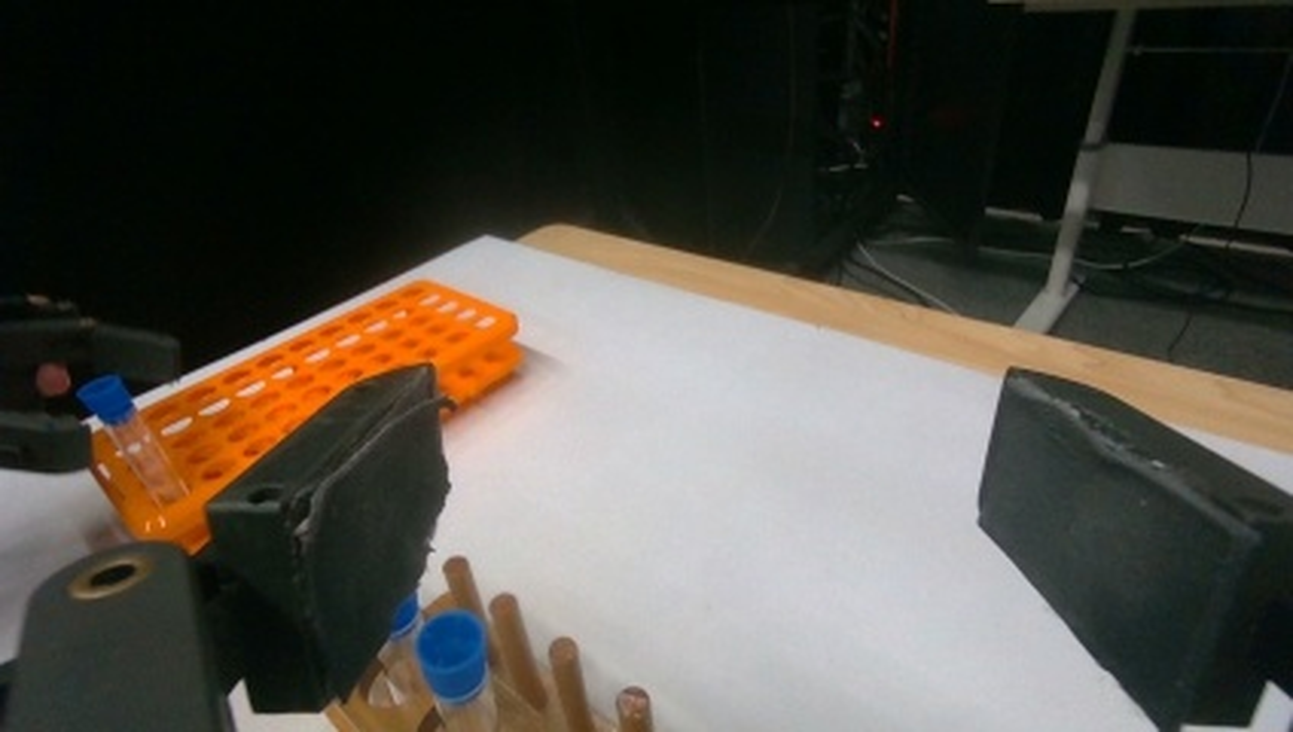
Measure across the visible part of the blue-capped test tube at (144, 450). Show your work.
Physical size ≈ 7.0 cm
Opposite edges: (94, 381), (178, 497)
Apparent size = √((178 - 94)² + (497 - 381)²) = 143 px
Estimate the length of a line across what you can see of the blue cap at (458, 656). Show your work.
Physical size ≈ 1.6 cm
Opposite edges: (418, 661), (487, 653)
Apparent size = √((487 - 418)² + (661 - 653)²) = 69 px
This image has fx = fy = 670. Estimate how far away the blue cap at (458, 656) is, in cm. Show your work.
Distance = focal length · physical size / apparent size = 670 · 1.6 / 69 = 15.5 cm
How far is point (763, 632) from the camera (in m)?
0.290
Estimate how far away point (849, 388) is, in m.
0.428
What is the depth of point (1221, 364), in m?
1.416
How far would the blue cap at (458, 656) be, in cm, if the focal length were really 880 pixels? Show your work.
Distance = focal length · physical size / apparent size = 880 · 1.6 / 69 = 20.4 cm
